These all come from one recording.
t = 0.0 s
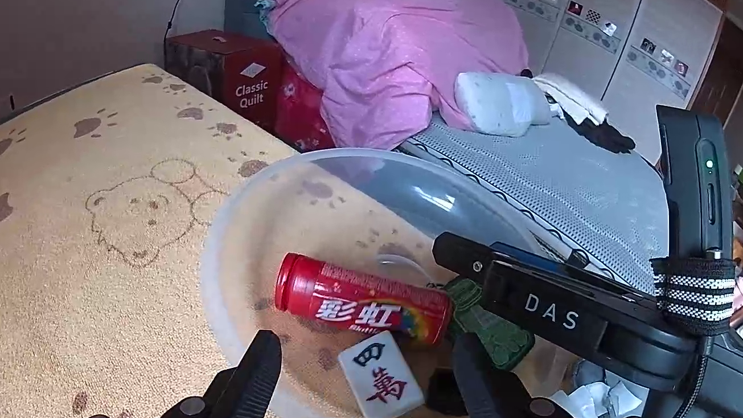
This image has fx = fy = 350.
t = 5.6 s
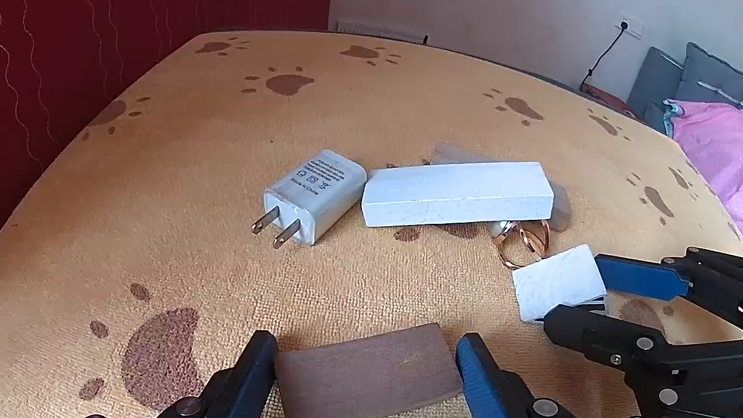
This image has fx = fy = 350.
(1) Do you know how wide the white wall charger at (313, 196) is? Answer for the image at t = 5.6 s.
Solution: 0.03 m
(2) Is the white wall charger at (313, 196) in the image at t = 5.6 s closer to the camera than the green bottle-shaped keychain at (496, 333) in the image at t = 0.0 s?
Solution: Yes
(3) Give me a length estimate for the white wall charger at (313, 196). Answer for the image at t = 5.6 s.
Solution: 0.05 m
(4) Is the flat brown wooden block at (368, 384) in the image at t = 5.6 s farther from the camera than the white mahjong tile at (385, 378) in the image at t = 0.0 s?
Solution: No
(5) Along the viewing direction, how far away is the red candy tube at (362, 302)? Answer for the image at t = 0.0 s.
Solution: 0.18 m
